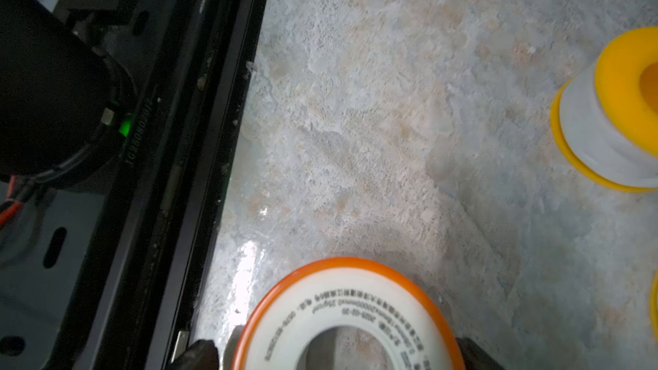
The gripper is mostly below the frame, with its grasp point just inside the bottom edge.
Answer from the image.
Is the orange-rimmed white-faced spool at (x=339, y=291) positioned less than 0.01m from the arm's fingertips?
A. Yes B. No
B.
